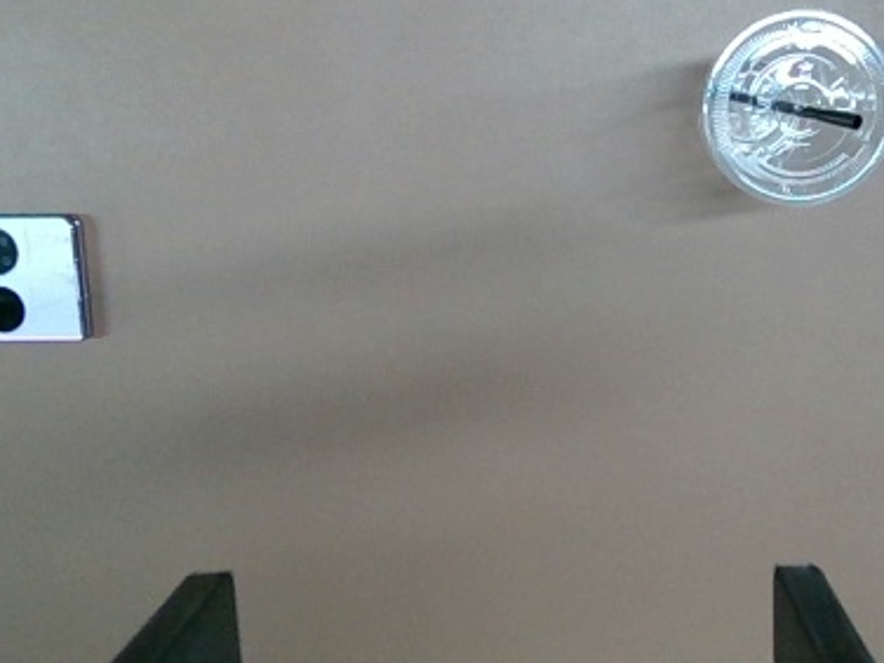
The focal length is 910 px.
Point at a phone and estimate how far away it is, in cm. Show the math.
Position in the image: (27, 259)
Edges: (24, 215), (30, 342)
Size in the image = √((30 − 24)² + (342 − 215)²) = 127 px
Real size ≈ 8.7 cm
Distance = focal length × real size ÷ size in the image = 910 × 8.7 ÷ 127 = 62.3 cm
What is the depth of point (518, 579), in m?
0.657
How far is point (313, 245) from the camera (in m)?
0.618
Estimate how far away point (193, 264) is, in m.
0.621
